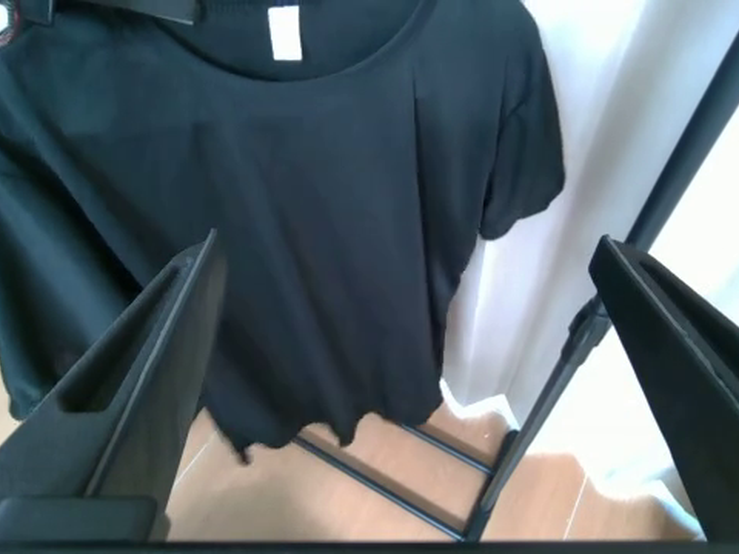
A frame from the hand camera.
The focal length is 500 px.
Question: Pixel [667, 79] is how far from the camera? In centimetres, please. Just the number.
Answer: 48.7

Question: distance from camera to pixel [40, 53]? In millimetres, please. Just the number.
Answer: 391

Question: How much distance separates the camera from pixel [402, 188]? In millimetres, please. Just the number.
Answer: 546

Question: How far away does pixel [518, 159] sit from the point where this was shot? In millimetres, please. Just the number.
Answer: 589

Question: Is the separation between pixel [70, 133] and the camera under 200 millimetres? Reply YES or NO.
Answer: NO

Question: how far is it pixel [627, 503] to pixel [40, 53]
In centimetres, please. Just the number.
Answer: 139.8

